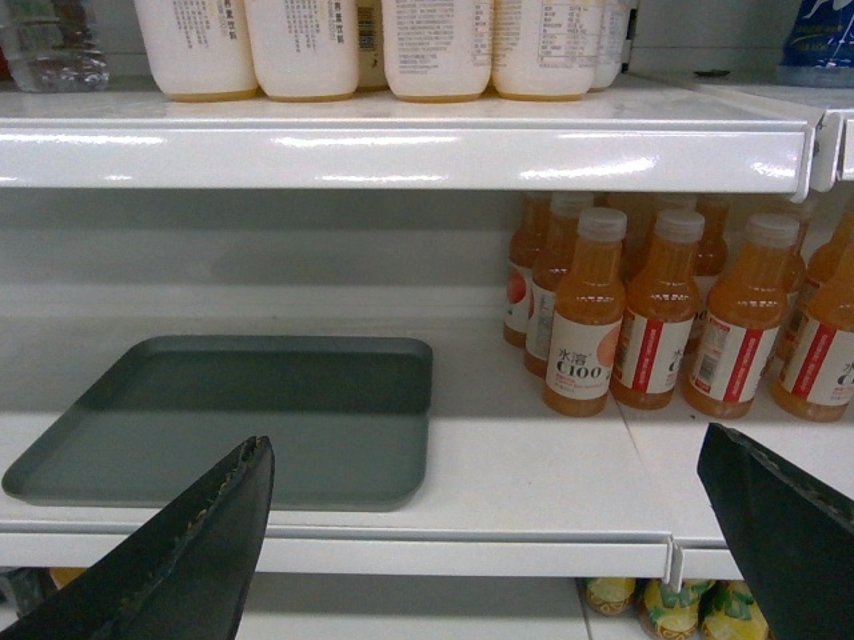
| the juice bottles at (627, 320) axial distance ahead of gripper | 0.37 m |
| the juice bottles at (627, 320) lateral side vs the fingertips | right |
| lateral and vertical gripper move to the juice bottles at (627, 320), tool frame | right by 0.17 m, down by 0.17 m |
